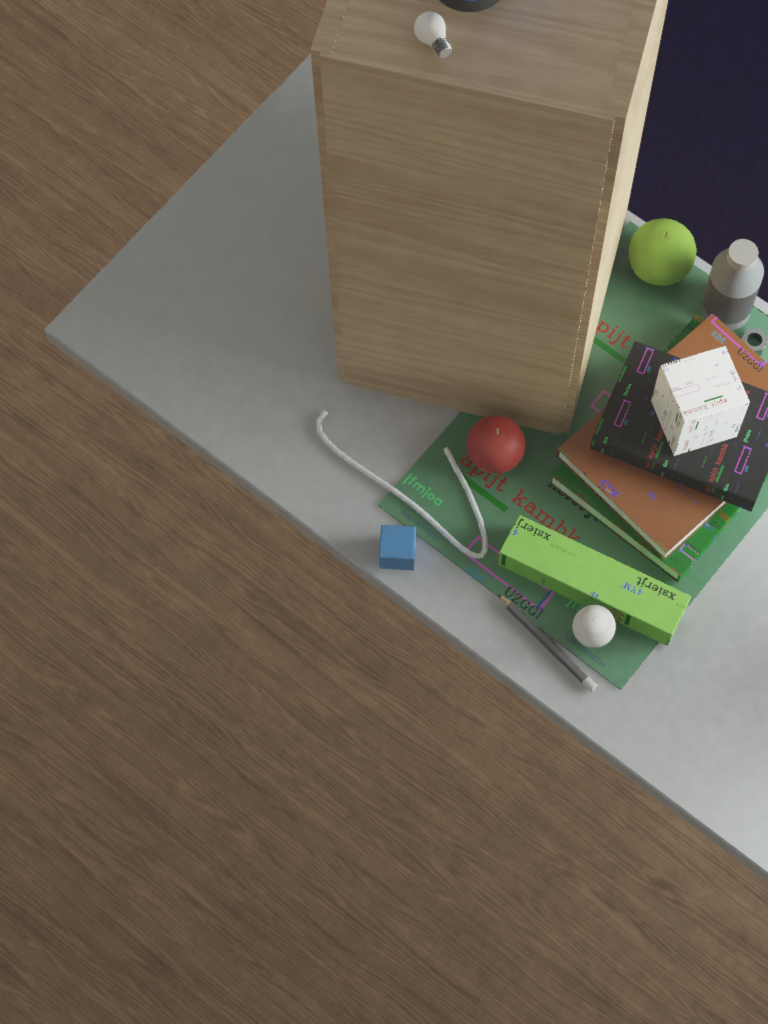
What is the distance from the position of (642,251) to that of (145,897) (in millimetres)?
1287

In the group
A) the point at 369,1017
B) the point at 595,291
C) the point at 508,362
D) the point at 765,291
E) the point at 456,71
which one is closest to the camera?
the point at 456,71

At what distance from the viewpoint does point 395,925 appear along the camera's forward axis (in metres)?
2.795

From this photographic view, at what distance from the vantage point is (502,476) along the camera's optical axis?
2.024 meters

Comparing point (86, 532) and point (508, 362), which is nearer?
point (508, 362)

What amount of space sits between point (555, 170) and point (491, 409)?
1.582 feet

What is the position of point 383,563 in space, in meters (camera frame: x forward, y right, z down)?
(1.974, -0.001, 0.052)

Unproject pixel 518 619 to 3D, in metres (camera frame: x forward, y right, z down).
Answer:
(1.959, 0.136, 0.108)

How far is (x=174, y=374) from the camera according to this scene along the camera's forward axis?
207.6 centimetres

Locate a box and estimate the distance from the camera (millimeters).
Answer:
[699, 400], 1886 millimeters

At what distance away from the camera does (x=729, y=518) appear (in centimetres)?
198.0

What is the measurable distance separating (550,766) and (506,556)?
0.990 metres

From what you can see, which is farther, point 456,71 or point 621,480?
point 621,480

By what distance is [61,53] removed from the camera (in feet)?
11.028

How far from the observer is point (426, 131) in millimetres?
1576

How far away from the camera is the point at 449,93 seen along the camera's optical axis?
151.7 centimetres

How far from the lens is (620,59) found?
4.959 ft

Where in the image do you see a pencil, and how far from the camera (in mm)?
(548, 644), 1945 mm

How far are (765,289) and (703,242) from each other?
10.3 centimetres
